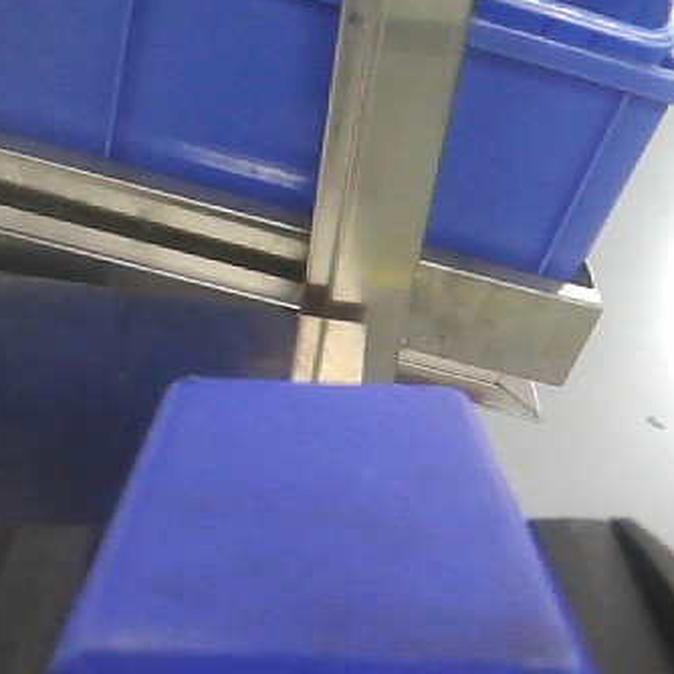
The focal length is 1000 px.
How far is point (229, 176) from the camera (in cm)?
62.7
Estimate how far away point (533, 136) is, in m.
0.600
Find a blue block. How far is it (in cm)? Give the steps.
Location: (319, 638)
Endpoints: (77, 607), (562, 607)
Size in the image = 562 - 77 = 485 px
Real size ≈ 4.0 cm
Distance from the camera = focal length * real size / size in the image = 1000 * 4.0 / 485 = 8.2 cm
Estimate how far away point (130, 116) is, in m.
0.609
